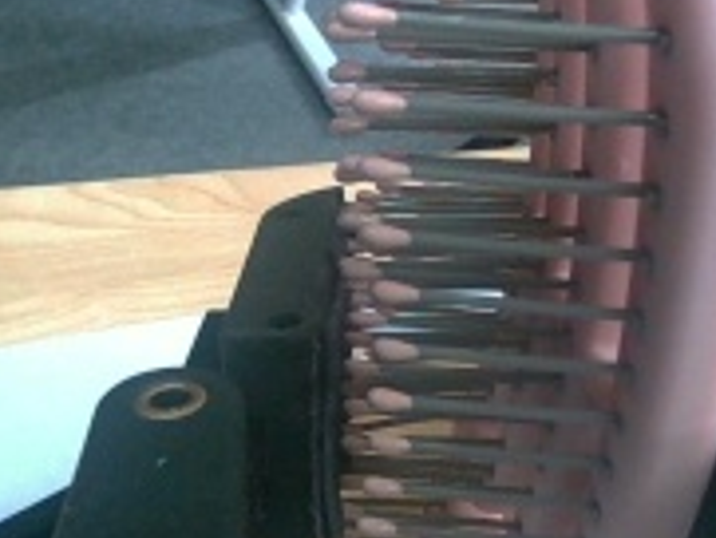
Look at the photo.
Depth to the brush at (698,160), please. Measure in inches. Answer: approx. 2.6 inches
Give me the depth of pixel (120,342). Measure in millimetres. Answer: approx. 275 millimetres
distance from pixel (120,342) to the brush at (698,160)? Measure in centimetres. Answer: approx. 23.5 centimetres
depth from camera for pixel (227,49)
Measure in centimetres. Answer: approx. 161.6 centimetres
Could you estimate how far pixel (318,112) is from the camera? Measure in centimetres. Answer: approx. 154.5 centimetres
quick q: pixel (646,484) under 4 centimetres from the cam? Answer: no
